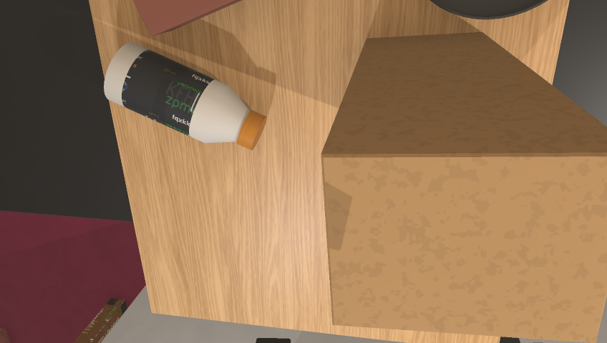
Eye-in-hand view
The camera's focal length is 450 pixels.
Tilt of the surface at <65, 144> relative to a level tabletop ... 0 deg
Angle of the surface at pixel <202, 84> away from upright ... 25 deg
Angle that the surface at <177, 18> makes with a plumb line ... 90 deg
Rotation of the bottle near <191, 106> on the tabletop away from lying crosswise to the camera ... 22 deg
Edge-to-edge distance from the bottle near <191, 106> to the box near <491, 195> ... 0.079 m
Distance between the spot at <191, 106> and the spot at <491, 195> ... 0.260 m
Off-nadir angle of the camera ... 26 deg
